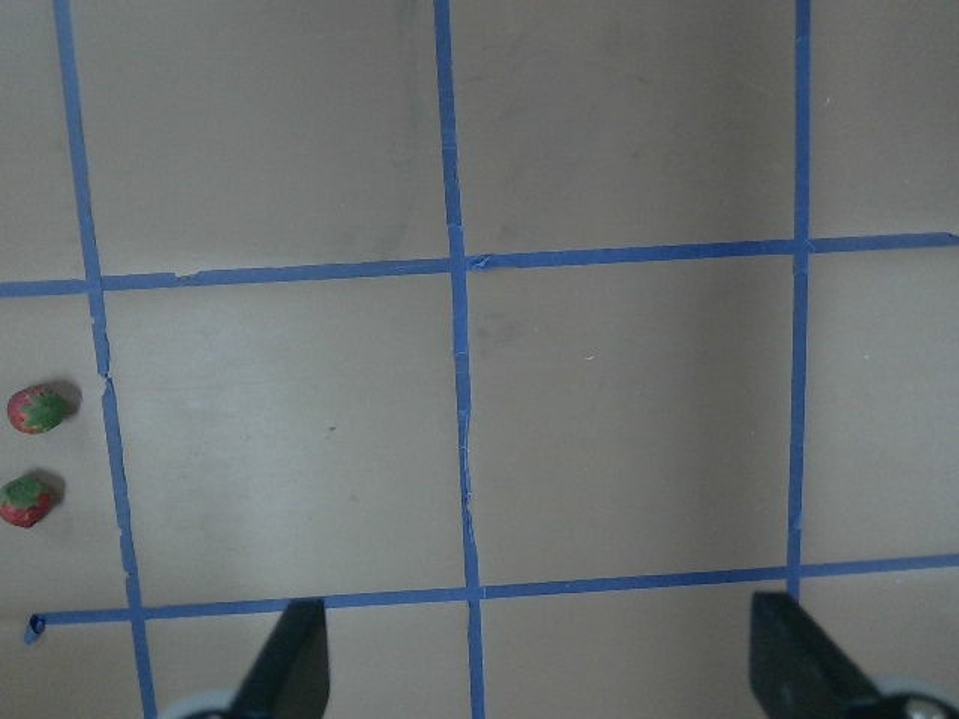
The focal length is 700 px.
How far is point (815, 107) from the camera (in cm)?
46.2
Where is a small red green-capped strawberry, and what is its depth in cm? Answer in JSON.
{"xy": [35, 411], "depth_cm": 45.0}
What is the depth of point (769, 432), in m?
0.497
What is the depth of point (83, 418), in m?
0.480
